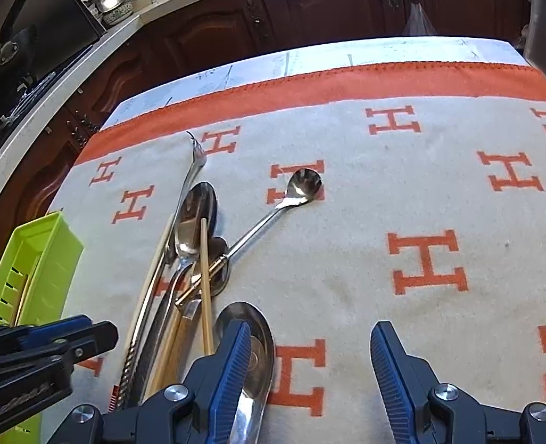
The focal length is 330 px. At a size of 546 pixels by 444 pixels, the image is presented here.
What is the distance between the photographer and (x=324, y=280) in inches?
8.00

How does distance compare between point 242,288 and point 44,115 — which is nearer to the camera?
point 242,288

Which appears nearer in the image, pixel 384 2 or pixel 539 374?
pixel 539 374

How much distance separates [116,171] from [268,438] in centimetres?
35.1

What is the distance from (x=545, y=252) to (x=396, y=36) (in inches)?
32.37

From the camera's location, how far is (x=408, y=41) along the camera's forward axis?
38.4 cm

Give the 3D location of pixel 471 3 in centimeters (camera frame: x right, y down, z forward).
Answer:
(50.9, -62.0, 62.0)

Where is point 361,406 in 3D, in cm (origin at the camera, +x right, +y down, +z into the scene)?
(4.5, 9.8, 14.9)

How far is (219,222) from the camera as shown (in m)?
0.264

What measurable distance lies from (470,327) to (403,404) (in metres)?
0.115

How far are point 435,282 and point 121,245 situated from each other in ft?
0.887

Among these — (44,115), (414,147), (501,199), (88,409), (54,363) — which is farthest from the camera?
(44,115)

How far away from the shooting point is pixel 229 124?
35.1cm

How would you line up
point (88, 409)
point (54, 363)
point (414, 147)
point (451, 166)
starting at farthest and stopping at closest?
point (414, 147) > point (451, 166) > point (54, 363) > point (88, 409)

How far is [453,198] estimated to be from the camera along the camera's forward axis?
20.8cm

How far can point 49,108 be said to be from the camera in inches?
19.81

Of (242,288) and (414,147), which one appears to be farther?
(414,147)

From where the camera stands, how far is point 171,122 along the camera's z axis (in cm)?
40.5

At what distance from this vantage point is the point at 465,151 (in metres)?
0.230

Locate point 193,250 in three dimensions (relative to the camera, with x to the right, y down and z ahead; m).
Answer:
(-0.059, 0.021, 0.240)

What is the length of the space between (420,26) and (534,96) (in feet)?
1.985

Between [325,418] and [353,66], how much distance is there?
0.362m

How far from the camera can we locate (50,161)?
0.535 m
